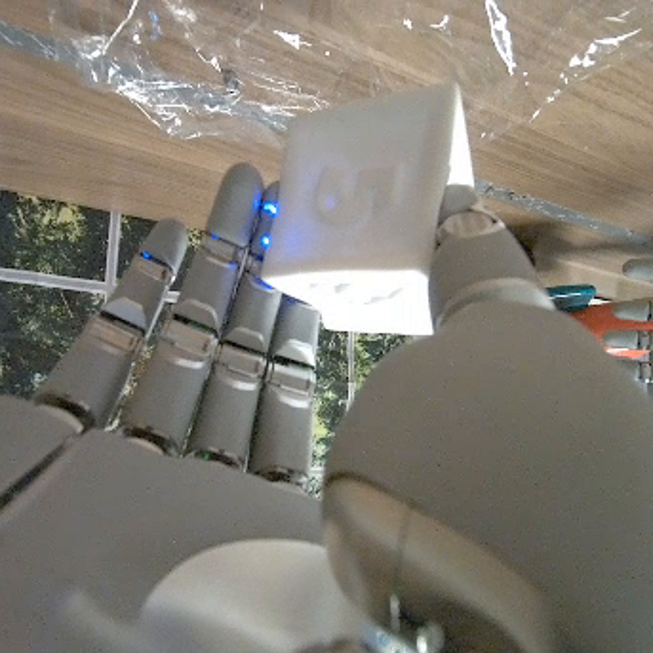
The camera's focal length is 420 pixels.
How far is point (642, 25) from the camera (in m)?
0.19
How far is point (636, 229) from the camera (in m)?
0.43
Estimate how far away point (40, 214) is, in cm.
45.7
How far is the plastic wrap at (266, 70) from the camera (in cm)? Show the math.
True size ≈ 28.1 cm
Edges: (77, 70), (598, 70)
Size in the image = 598 − 77 = 521 px
Depth = focal length × true size / size in the image = 420 × 28.1 / 521 = 22.7 cm
